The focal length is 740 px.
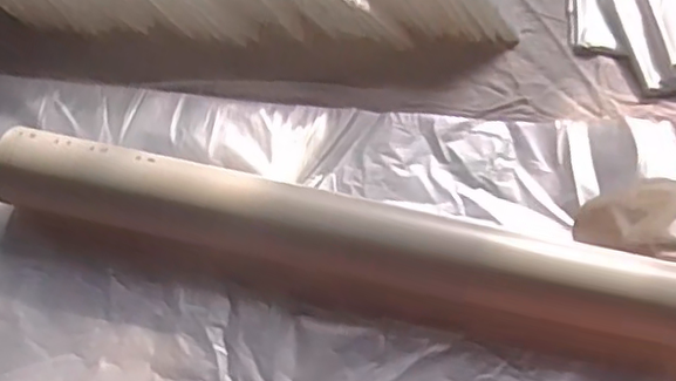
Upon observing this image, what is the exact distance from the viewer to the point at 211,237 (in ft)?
1.199

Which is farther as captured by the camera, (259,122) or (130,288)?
(259,122)

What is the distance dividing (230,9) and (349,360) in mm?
215

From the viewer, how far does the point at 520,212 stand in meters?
0.391

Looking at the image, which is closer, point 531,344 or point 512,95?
point 531,344

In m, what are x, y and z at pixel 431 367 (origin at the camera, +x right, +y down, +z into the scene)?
(0.045, 0.085, 0.351)

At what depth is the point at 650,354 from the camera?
34.3cm

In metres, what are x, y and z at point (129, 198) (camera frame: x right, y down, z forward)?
(-0.101, 0.004, 0.365)

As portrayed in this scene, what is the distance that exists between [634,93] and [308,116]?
20.0 centimetres

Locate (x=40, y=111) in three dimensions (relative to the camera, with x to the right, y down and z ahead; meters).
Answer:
(-0.163, -0.043, 0.416)

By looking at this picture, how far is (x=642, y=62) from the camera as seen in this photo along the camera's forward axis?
44.6 cm

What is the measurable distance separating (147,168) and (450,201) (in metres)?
0.157

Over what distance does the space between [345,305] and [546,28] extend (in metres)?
0.232

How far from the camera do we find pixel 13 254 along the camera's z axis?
1.228ft

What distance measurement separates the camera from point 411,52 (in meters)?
0.465

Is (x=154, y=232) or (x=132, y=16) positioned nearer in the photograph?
(x=154, y=232)

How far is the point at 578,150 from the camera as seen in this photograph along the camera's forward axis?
402 millimetres

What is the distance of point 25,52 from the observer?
0.470 meters

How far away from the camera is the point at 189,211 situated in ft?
1.199

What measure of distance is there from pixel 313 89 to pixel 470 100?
0.094m

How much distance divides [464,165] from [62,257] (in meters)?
0.213
